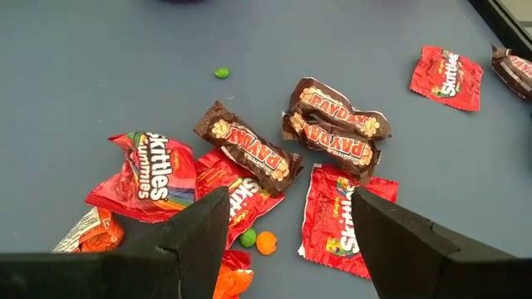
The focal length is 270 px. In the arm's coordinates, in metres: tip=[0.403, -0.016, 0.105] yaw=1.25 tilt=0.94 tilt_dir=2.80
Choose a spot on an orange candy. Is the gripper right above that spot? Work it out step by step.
Orange candy: pixel (267, 239)
Where the gripper would land: (275, 255)
Gap right in the picture ~ -0.007 m
Gap up in the picture ~ 0.010 m
Picture right, in the arm's axes = (cos(yaw), sin(yaw)) = (cos(1.25), sin(1.25)) = (0.315, 0.949)
Picture up, in the arm's axes = (-sin(yaw), cos(yaw)) = (-0.949, 0.315)
Move = gap right * picture right + gap up * picture up = -0.007 * (0.315, 0.949) + 0.010 * (-0.949, 0.315) = (-0.012, -0.003) m
New position = tip + move = (0.403, -0.016) + (-0.012, -0.003) = (0.391, -0.019) m
Length of the move = sqrt((-0.012)**2 + (-0.003)**2) = 0.012 m
Lined up (within 0.02 m)? 0.012 < 0.02, so yes
